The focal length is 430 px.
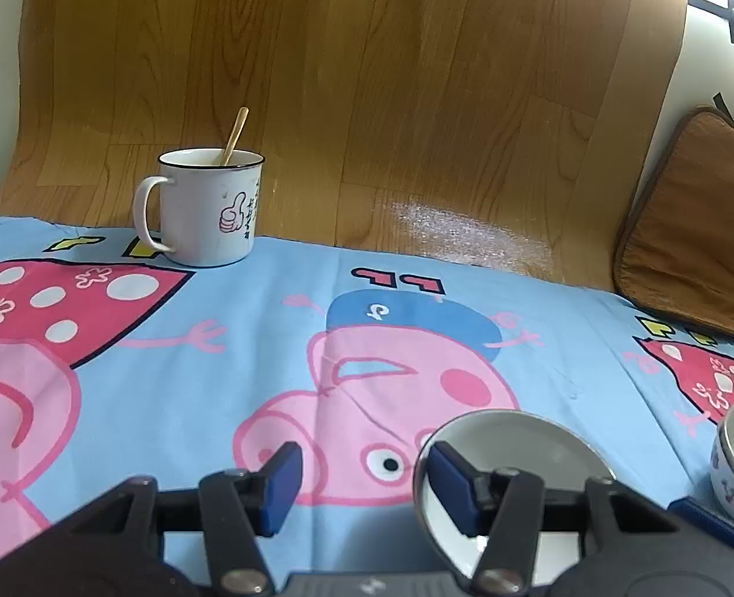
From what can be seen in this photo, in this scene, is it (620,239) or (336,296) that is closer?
(336,296)

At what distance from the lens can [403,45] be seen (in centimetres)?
38.8

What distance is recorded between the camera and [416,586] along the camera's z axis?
0.054m

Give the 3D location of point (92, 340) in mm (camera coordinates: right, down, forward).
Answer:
(-173, 21, 233)

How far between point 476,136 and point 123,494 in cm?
45.9

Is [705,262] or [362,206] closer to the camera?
[362,206]

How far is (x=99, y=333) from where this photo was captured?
24.1 centimetres

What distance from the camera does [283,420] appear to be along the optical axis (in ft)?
0.684

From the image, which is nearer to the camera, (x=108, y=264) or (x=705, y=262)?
(x=108, y=264)

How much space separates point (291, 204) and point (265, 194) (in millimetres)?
30

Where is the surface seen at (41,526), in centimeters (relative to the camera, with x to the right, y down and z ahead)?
(-13.7, 8.9, 12.3)

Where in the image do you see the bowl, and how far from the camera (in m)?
(513, 446), 0.171 m

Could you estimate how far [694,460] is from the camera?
223 mm

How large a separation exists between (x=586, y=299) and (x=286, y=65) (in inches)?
15.79

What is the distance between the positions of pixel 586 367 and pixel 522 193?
0.246 m

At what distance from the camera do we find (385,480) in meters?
0.188

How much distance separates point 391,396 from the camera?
240 mm

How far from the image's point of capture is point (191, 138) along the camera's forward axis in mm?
422

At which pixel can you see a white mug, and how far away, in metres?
[210,213], 0.322 metres
